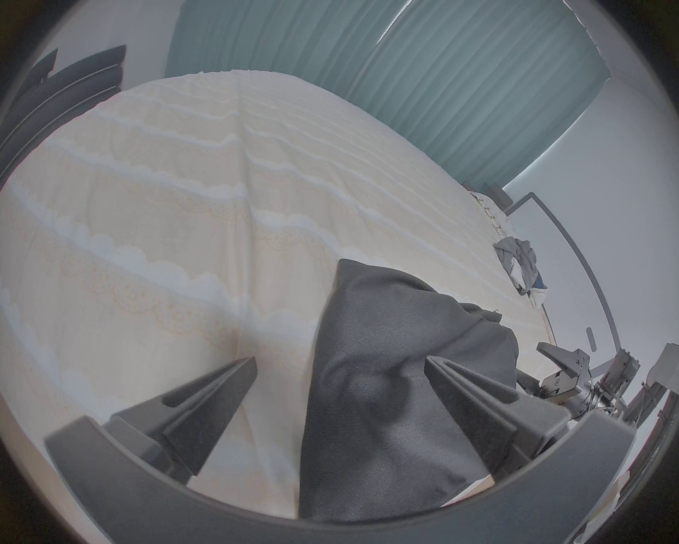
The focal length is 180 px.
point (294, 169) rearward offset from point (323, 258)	43 mm
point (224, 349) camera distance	76 mm
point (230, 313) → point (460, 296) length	275 mm
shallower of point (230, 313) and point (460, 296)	Point (230, 313)
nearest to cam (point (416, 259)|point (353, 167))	Point (416, 259)
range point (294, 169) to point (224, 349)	185 mm
